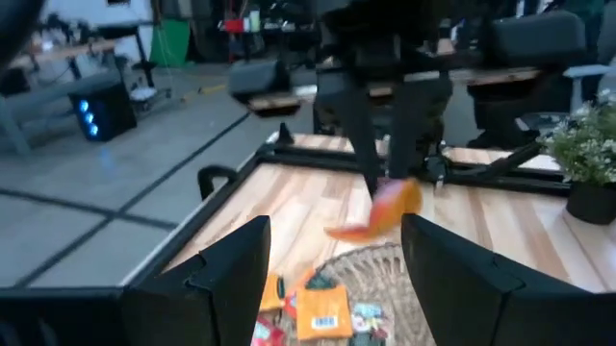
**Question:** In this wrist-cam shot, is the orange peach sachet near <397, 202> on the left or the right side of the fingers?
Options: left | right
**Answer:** right

